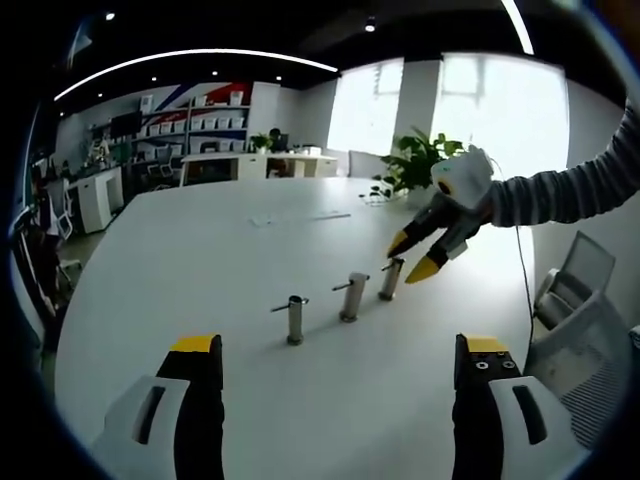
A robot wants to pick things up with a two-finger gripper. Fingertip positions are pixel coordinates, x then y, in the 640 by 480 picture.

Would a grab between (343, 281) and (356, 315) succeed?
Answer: Yes

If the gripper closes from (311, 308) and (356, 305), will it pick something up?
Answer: No

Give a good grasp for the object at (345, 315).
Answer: [[330, 291], [375, 303]]

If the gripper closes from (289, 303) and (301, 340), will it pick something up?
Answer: Yes

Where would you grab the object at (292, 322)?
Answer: [[252, 322], [327, 316]]

